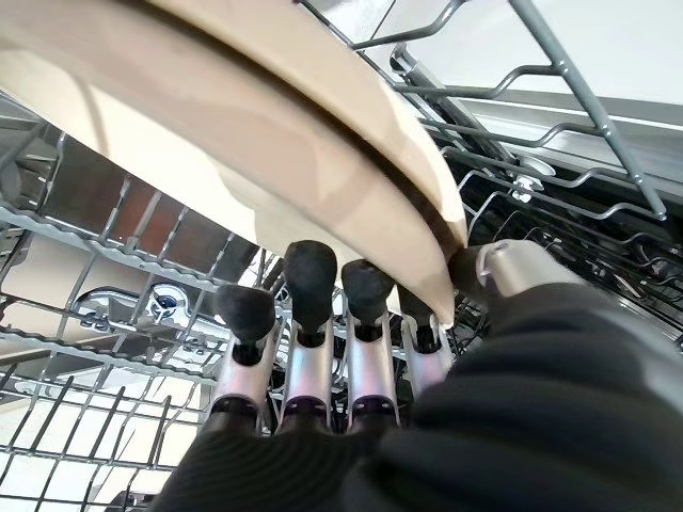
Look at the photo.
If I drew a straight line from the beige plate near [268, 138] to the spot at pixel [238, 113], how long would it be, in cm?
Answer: 0.7 cm
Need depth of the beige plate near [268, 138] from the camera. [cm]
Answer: 6.3 cm
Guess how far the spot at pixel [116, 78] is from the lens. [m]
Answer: 0.054 m
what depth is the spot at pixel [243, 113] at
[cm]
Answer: 6.1 cm
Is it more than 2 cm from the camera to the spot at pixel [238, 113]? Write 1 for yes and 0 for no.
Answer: 1
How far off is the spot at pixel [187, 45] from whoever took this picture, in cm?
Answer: 5.8 cm
